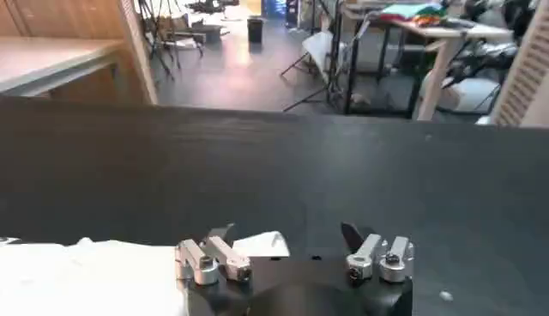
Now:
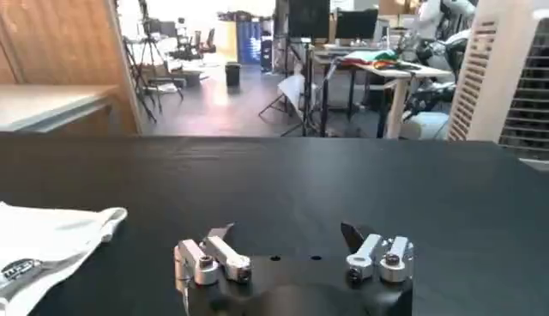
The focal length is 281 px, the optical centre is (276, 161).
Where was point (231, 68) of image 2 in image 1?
[253, 23]
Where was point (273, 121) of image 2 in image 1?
[295, 83]
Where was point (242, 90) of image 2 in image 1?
[264, 48]
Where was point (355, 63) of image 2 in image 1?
[393, 19]
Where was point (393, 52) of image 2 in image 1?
[439, 6]
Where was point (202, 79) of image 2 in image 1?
[222, 34]
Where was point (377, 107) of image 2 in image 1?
[411, 72]
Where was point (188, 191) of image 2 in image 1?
[172, 189]
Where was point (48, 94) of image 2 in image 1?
[46, 50]
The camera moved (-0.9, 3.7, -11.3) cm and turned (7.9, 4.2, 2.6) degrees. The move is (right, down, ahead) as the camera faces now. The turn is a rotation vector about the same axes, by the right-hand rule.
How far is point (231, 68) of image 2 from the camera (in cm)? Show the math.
Same point in image 1: (253, 23)
Lens distortion: small
Without the rotation = (253, 23) rotated by (-7.9, -4.2, -2.6) degrees = (229, 69)
Parallax in x = 229 - 231 = -2 px, too small to triangulate
Depth ≈ 513.7 cm
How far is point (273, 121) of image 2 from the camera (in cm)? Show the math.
Same point in image 1: (295, 83)
Lens distortion: small
Without the rotation = (295, 83) rotated by (-7.9, -4.2, -2.6) degrees = (272, 123)
Parallax in y = 123 - 121 = 2 px, too small to triangulate
Depth ≈ 333.9 cm
